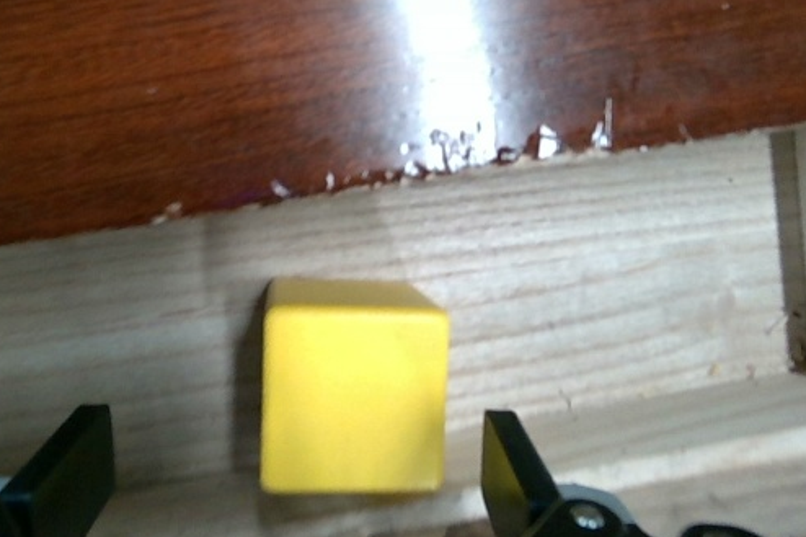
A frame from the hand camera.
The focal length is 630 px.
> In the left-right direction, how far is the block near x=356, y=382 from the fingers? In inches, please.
0.5 inches right.
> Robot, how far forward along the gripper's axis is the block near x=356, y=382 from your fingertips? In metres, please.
0.005 metres.
